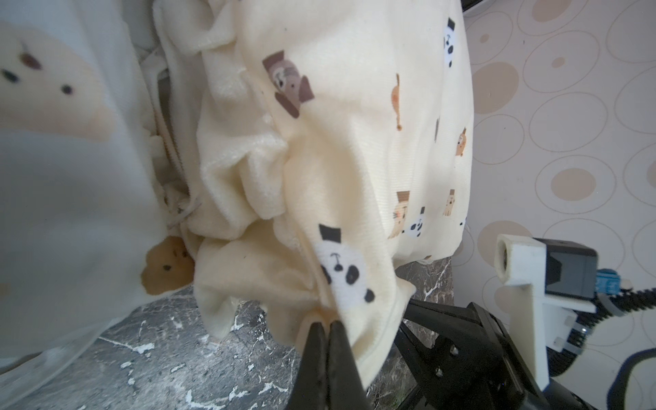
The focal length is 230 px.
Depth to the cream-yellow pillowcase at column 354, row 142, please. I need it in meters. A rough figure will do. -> About 0.08 meters.
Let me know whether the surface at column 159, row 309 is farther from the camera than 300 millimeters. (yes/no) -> No
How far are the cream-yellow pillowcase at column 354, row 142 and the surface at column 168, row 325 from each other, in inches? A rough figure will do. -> roughly 7 inches
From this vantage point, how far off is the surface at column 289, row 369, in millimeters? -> It's about 217 millimeters away.
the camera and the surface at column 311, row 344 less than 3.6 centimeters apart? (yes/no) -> No
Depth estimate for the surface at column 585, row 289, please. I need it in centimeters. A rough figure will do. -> About 14 centimeters from the camera.
